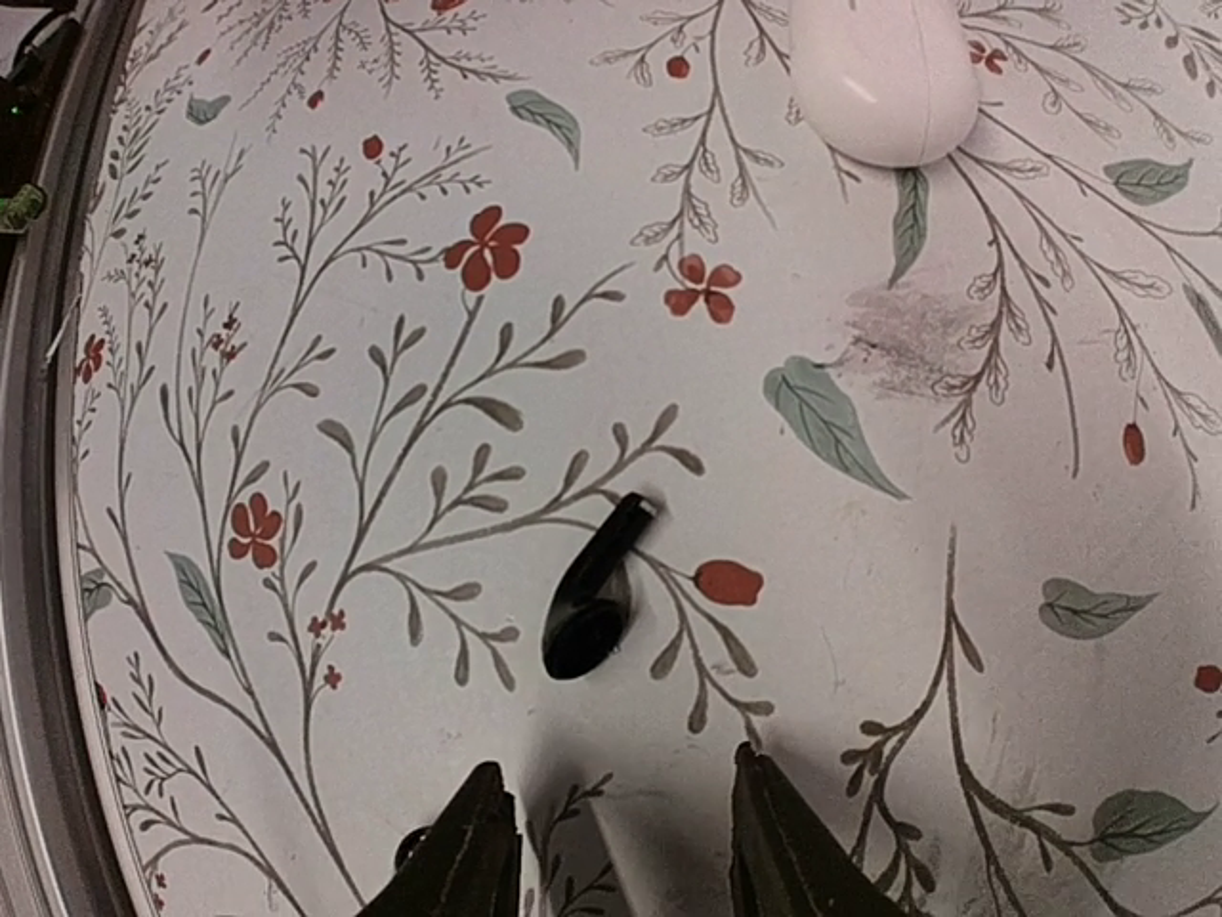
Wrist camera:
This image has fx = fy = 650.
**Determine the 3D coordinates of the black earbud in the camera frame, defined as x right, y up, z forward, and express them in cm.**
-0.4, -2.4, 10.7

